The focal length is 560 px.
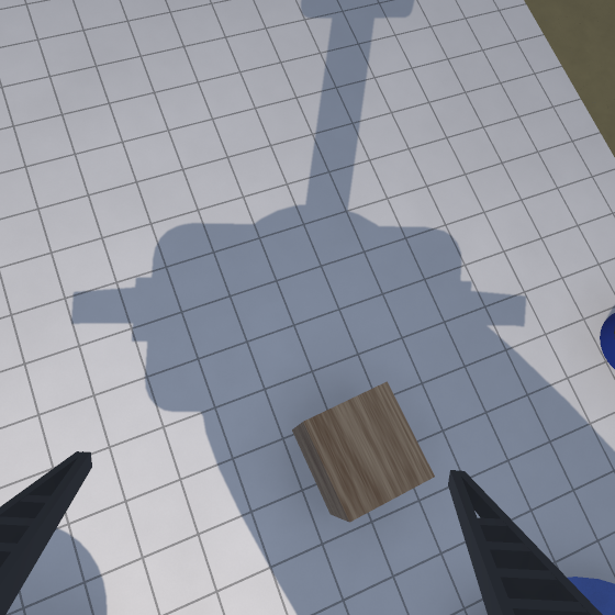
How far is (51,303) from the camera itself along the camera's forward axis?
336 millimetres

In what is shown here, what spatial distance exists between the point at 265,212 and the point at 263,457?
157 mm

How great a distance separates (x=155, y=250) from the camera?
35.3 centimetres

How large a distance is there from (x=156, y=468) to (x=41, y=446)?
0.065 meters

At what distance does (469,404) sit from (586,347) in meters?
0.094

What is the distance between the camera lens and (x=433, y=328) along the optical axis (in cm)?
36.3

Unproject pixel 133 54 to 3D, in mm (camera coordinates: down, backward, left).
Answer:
(-178, -392, 122)

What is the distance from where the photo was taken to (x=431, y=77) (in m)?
0.420

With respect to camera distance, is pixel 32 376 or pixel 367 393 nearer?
pixel 367 393

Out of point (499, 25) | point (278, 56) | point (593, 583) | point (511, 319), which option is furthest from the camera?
point (499, 25)

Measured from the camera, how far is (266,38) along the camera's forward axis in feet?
1.347

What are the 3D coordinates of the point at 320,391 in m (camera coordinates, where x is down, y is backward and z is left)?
(0.051, -0.341, -0.008)

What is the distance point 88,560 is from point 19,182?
23.1cm

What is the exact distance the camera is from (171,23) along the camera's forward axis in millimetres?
404

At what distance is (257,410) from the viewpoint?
1.094 feet

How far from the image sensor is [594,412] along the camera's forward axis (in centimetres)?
36.0

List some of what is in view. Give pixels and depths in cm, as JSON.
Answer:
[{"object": "block", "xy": [362, 454], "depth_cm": 27.8}]

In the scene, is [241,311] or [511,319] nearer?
[241,311]
